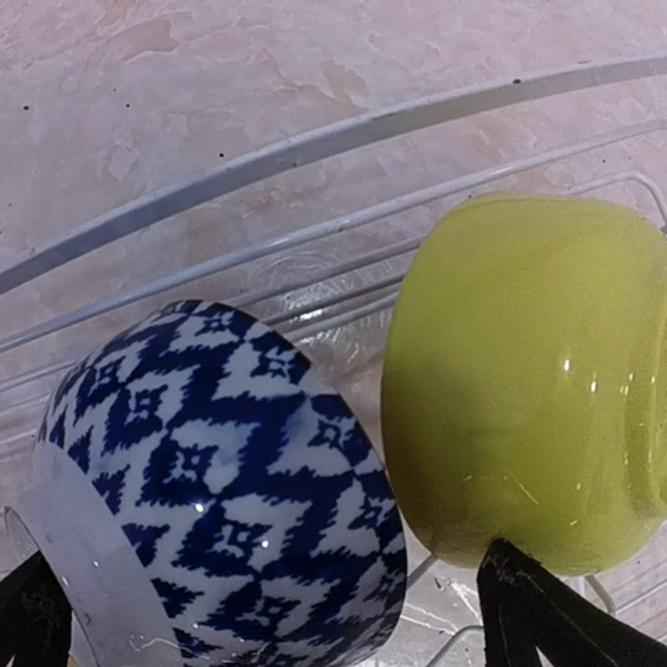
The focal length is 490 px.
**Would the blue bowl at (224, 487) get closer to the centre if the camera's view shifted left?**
Yes

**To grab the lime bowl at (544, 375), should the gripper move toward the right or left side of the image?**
Right

